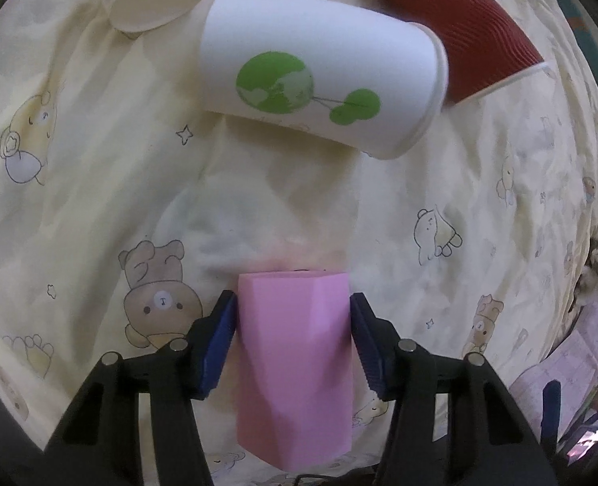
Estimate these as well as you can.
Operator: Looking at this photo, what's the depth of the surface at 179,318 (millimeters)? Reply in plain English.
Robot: Roughly 121 mm.
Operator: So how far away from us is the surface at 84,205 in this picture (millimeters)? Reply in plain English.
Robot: Somewhere near 93 mm.
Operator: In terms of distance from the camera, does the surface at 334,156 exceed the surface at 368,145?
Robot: Yes.
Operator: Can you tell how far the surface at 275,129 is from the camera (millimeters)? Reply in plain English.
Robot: Roughly 112 mm.
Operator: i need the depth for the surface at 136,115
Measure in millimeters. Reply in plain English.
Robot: The camera is 91 mm from the surface at 136,115.
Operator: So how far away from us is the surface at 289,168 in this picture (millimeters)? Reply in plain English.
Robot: Estimated at 119 mm.
